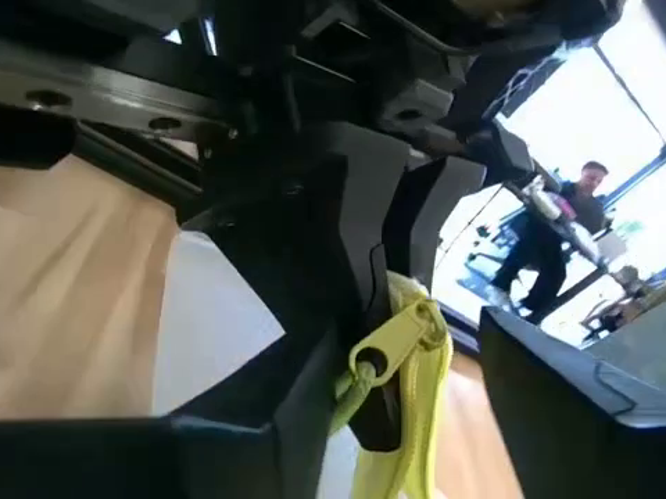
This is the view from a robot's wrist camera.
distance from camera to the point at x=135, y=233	16 inches
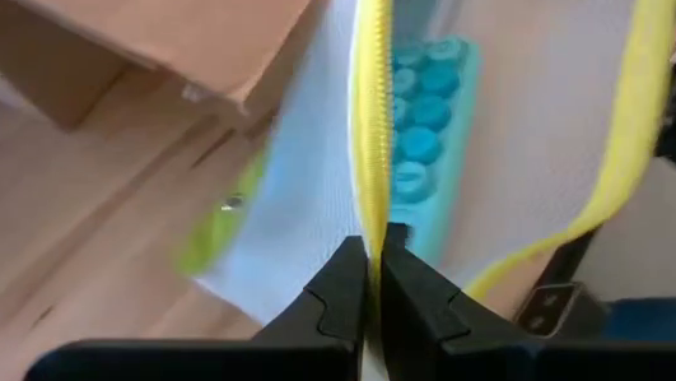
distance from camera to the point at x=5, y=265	10 inches
